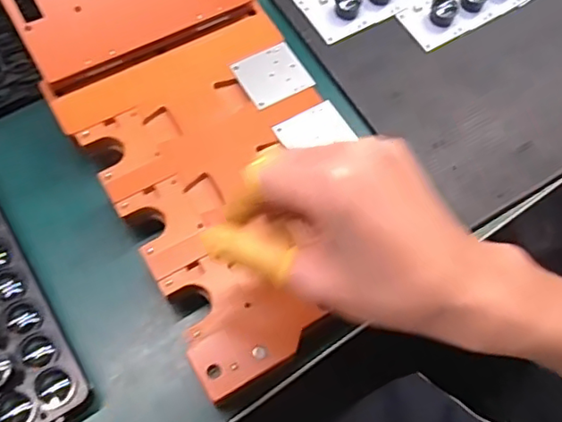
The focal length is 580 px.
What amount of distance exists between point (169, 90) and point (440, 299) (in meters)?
0.250

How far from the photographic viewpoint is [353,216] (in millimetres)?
246

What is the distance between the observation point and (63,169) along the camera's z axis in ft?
1.385

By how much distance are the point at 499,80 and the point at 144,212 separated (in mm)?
297

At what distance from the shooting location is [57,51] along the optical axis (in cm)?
39.6

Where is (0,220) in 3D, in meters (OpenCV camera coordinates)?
(-0.181, 0.006, 0.386)

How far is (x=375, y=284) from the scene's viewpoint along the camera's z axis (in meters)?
0.258

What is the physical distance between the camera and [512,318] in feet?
0.858

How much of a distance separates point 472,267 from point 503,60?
274 mm

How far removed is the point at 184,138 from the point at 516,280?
0.233 m

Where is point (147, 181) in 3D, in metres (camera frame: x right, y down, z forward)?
(-0.086, -0.019, 0.385)

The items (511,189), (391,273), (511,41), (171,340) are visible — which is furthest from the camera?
(511,41)

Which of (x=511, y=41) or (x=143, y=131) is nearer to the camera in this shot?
(x=143, y=131)

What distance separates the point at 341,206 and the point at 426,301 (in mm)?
59

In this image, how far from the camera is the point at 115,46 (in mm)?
406

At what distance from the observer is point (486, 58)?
475mm

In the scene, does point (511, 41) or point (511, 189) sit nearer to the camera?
point (511, 189)

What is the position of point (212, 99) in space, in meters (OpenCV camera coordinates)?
(-0.048, -0.078, 0.414)

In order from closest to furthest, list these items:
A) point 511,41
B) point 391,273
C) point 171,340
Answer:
point 391,273
point 171,340
point 511,41

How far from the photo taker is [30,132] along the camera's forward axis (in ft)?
1.398

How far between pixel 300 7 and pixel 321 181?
0.285m

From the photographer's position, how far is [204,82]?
0.417m

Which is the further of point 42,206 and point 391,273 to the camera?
point 42,206
